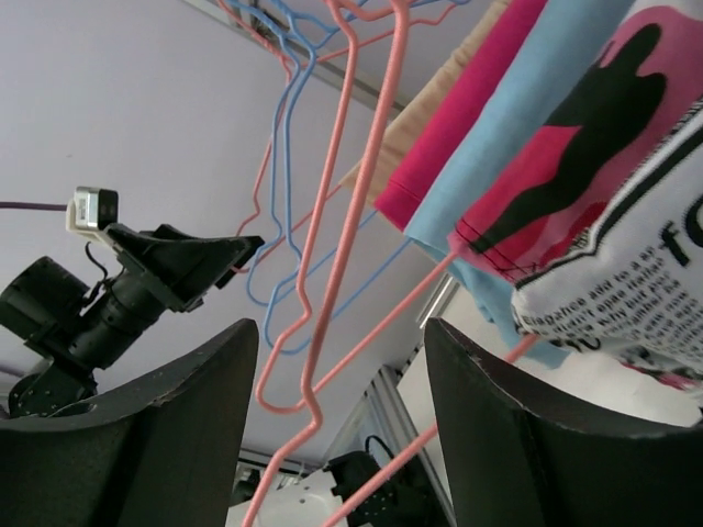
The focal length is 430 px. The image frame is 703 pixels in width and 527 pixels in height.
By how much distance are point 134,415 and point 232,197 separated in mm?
658

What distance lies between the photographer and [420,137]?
388 mm

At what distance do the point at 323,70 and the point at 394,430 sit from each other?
0.594 meters

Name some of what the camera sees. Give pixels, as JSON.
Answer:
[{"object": "pink hanger", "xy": [349, 210]}]

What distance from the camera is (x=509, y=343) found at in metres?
0.379

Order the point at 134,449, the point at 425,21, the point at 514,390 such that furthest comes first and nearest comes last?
the point at 425,21 > the point at 514,390 > the point at 134,449

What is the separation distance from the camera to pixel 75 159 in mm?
628

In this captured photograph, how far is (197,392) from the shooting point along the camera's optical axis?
0.280 feet

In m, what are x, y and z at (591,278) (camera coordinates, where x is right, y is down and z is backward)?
(0.084, 0.004, -0.149)

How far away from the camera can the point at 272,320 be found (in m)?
0.796

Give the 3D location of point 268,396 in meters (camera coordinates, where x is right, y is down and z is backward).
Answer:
(-0.167, 0.262, -0.867)

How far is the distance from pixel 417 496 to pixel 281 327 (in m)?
0.371

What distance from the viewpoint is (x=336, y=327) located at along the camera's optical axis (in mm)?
830

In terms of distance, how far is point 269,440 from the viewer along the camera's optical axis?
90.2 cm

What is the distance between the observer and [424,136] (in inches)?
15.13

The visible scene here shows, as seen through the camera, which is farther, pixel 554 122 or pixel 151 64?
pixel 151 64

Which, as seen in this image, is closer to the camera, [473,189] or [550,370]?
[473,189]

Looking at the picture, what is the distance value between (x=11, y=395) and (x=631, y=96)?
0.541 metres
